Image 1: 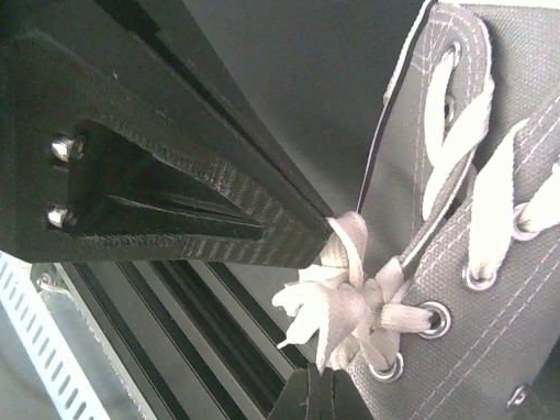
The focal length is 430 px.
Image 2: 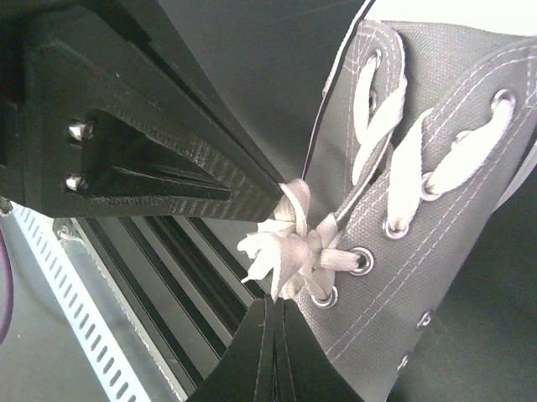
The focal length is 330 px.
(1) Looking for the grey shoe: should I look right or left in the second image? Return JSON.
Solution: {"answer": "right"}
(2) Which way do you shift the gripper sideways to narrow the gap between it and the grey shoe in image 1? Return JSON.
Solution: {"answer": "right"}
